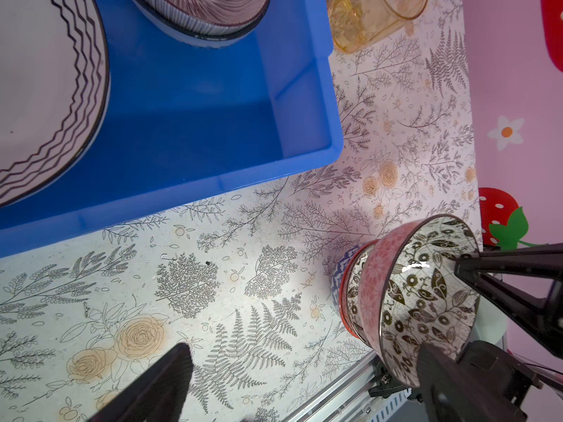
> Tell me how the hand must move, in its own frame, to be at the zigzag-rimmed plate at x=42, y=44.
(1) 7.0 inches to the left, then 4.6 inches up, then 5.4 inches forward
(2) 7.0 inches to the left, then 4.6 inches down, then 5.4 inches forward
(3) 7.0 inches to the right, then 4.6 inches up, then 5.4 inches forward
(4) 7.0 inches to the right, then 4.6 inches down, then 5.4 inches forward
1
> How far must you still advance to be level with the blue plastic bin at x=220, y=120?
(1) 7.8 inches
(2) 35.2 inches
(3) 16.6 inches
1
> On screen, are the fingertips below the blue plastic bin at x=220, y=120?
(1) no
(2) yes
2
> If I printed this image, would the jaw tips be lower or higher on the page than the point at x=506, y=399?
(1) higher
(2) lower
1
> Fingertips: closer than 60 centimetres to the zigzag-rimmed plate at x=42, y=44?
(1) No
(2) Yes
2
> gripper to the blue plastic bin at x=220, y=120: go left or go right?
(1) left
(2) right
1
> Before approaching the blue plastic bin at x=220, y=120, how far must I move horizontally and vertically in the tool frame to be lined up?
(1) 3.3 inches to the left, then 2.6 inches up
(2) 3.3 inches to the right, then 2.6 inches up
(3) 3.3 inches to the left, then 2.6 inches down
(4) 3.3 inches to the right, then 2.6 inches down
1
